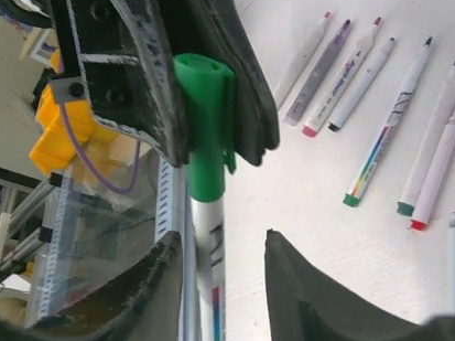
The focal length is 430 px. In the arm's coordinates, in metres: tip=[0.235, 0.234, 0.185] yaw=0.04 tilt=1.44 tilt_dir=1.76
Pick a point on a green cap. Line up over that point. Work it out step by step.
Green cap: pixel (206, 81)
Spot straight below the gripper: (443, 311)
Gap right in the image: about 0.045 m (measured parallel to the ground, though from here the point appears left of the landing spot)
Gap up in the image: about 0.016 m
Image right, in the arm's axes = (cos(yaw), sin(yaw)) = (cos(0.04), sin(0.04)) = (0.999, 0.040)
Image up, in the arm's axes = (-sin(yaw), cos(yaw)) = (-0.040, 0.999)
Move = gap right * image right + gap up * image up = 0.045 * (0.999, 0.040) + 0.016 * (-0.040, 0.999) = (0.044, 0.018) m
Goal = tip + move = (0.235, 0.234) + (0.044, 0.018) = (0.279, 0.252) m
Distance to move = sqrt(0.044^2 + 0.018^2) = 0.048 m
Lined up already (within 0.02 m)? 0.048 >= 0.02, so no
